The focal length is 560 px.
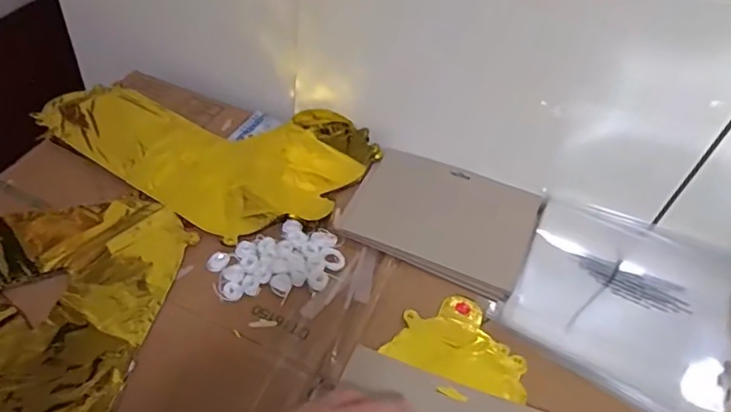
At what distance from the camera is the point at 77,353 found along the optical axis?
1.624 feet

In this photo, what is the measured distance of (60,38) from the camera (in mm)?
1134

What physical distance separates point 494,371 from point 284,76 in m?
0.453

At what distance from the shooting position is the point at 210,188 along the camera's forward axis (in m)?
0.674

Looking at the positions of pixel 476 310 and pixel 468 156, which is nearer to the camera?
pixel 476 310

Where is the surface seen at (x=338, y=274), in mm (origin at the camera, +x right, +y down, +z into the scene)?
(-30, 75, 605)

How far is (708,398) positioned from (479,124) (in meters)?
0.366

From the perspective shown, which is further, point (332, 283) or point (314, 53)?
point (314, 53)

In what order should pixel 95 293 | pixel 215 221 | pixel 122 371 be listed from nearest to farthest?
1. pixel 122 371
2. pixel 95 293
3. pixel 215 221

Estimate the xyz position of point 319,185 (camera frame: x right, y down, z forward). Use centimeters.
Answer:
(-5.8, -2.4, 69.8)

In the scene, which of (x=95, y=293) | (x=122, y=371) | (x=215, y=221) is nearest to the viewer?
(x=122, y=371)

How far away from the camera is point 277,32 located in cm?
74.4

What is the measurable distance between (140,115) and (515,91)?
485mm

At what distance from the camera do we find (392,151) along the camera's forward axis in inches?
29.05

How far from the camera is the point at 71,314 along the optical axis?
0.525 metres

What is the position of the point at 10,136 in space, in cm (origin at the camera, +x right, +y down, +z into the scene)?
(-74.1, -14.8, 110.8)

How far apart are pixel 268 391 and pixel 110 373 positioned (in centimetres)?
14.9

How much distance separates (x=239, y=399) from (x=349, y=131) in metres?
0.396

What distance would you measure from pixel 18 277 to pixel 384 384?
39.6cm

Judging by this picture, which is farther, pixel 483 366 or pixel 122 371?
pixel 483 366

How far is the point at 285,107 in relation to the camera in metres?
0.797

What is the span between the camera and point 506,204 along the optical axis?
70.9 centimetres

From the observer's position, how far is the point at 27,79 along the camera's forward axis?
3.622ft
